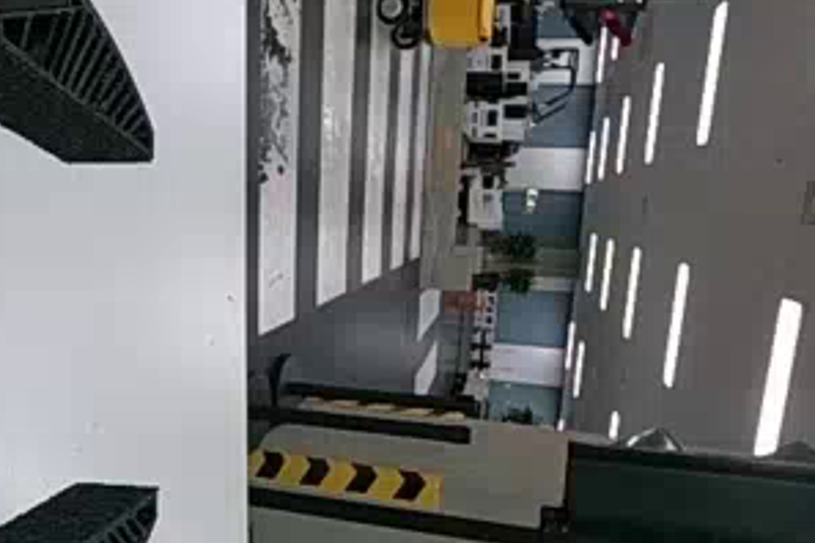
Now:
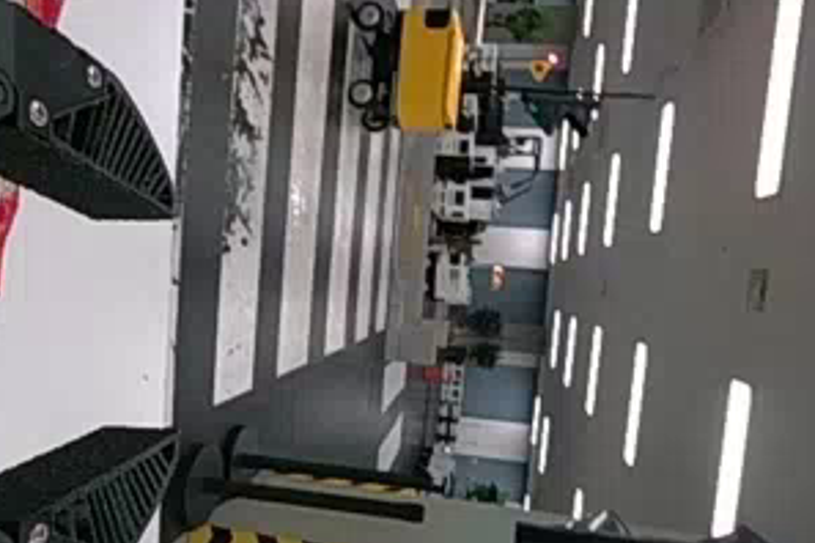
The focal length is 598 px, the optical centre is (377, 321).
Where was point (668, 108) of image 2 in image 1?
[721, 7]
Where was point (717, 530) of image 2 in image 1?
[760, 448]
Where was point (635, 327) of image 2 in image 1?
[677, 248]
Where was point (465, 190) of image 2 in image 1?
[497, 110]
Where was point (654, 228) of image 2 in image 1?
[700, 142]
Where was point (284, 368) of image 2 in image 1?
[323, 298]
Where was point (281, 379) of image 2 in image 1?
[321, 309]
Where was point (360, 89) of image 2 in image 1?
[390, 2]
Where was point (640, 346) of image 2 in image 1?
[682, 268]
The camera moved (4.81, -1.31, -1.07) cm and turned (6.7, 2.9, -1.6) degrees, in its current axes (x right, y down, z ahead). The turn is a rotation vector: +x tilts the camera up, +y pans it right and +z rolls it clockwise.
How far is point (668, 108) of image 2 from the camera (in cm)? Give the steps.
In image 1: (721, 7)
Lens distortion: small
With the camera's turn undone = (721, 7) rotated by (-6.7, -2.9, 1.6) degrees = (673, 107)
Disparity in x = 673 - 668 = 5 px, too small to triangulate
Depth by eye ≈ 582.5 cm
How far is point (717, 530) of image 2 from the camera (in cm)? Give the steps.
In image 1: (760, 448)
Lens distortion: small
With the camera's turn undone = (760, 448) rotated by (-6.7, -2.9, 1.6) degrees = (726, 529)
Disparity in x = 726 - 717 = 9 px, too small to triangulate
Depth by eye ≈ 382.7 cm
